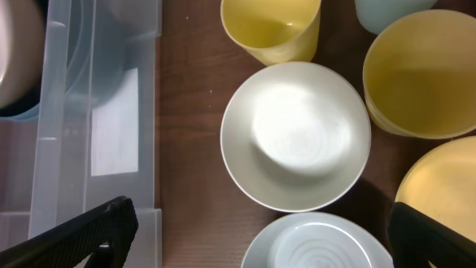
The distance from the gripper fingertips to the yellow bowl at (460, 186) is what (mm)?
195 mm

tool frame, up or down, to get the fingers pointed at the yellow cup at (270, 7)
Up

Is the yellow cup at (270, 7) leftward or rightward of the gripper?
Right

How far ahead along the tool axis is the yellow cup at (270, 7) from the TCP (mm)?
194 mm

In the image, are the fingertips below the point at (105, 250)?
No

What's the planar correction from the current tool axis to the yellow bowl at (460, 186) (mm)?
159 mm right, 59 mm down

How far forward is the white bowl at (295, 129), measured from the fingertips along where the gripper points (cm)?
15.6 cm

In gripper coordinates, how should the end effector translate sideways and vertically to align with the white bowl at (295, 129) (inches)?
1.4 in right, 1.4 in down

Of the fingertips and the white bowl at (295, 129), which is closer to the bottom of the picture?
The fingertips

